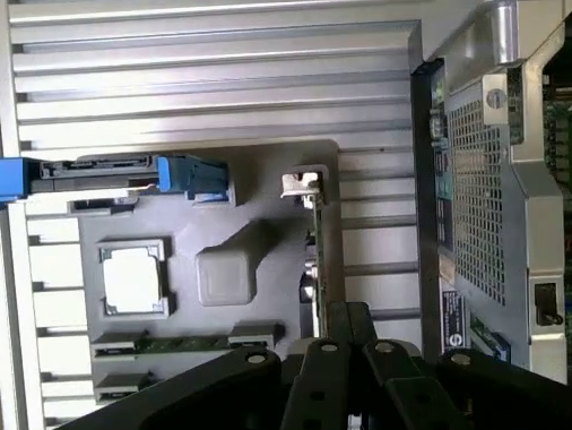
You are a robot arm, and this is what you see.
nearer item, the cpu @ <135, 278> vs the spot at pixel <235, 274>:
the spot at pixel <235, 274>
